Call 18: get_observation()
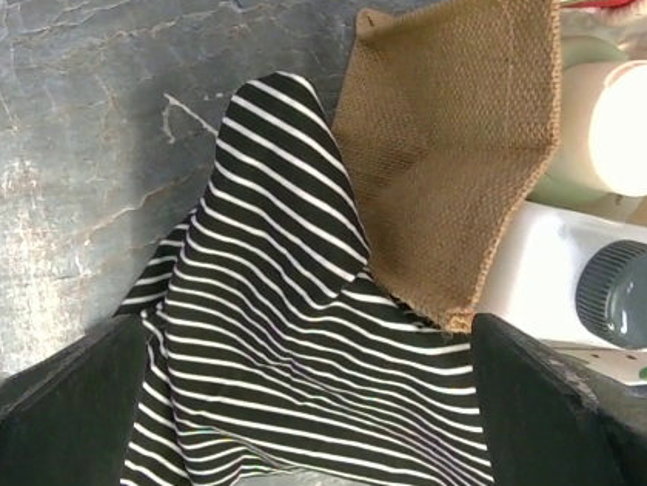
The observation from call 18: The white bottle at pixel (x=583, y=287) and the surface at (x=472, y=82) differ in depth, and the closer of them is the white bottle at pixel (x=583, y=287).
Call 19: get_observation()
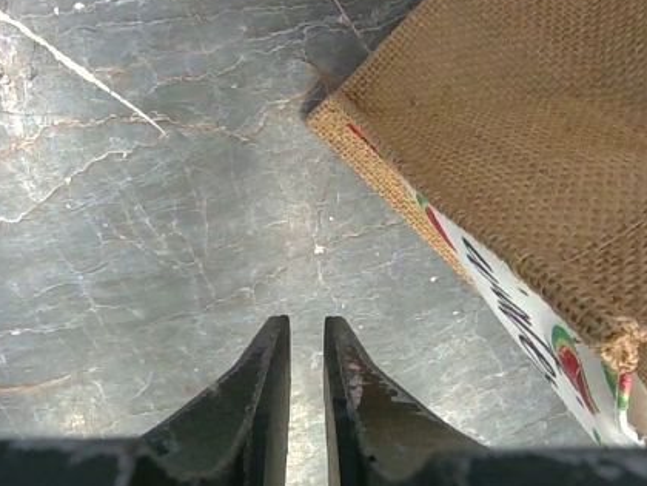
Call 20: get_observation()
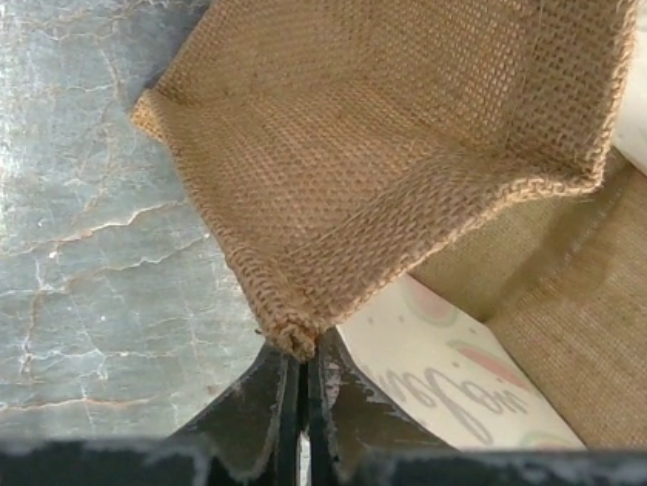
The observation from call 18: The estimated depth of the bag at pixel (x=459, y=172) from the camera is 0.249 m.
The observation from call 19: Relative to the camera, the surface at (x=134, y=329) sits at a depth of 0.252 m.
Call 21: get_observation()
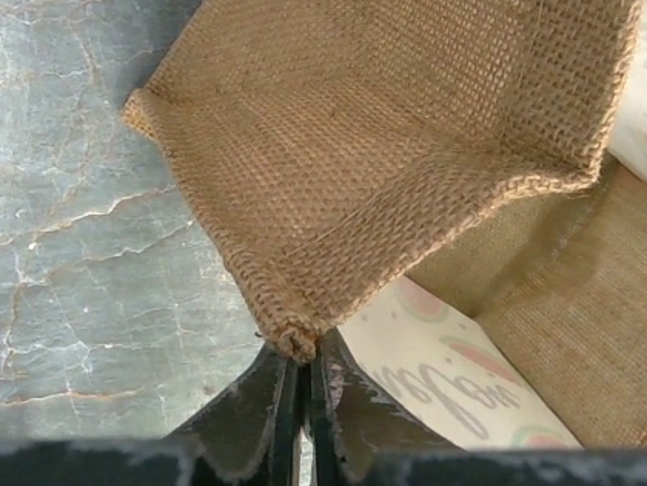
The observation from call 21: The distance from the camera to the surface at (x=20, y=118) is 0.216 m.
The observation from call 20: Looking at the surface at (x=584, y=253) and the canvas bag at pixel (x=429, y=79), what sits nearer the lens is the canvas bag at pixel (x=429, y=79).
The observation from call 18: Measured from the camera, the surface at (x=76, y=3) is 0.289 m away.
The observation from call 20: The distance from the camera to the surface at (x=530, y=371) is 0.274 m.
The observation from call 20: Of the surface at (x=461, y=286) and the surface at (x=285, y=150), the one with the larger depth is the surface at (x=461, y=286).
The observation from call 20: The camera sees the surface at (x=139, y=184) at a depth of 0.242 m.
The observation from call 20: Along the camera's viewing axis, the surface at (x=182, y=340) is 0.281 m out.
